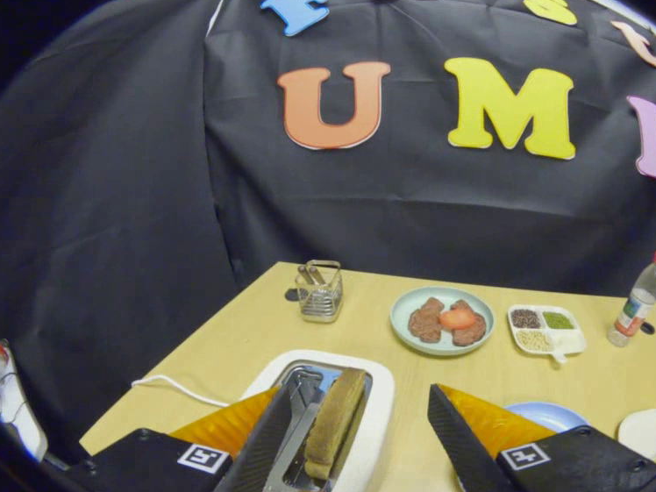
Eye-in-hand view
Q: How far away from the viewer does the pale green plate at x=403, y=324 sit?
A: 494 millimeters.
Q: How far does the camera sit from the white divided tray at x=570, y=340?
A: 349 millimeters.
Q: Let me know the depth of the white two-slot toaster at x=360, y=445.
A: 142 millimeters.
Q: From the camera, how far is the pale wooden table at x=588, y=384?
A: 251 millimeters.
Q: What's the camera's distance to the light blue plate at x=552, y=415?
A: 213 millimeters.
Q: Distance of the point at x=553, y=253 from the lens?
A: 599 millimeters.
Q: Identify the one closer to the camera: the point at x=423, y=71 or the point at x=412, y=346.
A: The point at x=412, y=346.
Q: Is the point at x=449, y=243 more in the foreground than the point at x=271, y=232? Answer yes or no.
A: Yes.
